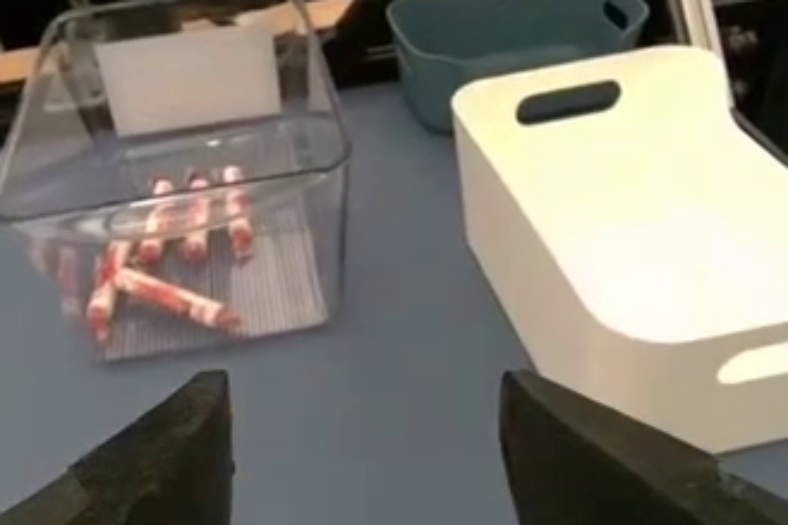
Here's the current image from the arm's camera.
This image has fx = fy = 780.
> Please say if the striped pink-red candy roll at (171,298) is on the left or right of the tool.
Left
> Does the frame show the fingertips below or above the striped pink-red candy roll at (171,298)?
Below
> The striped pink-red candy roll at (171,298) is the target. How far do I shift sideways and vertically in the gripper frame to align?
Left 6.9 centimeters / down 7.2 centimeters
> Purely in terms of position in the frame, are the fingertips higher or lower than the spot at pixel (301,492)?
Higher
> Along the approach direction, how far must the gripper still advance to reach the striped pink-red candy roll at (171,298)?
23.8 centimeters
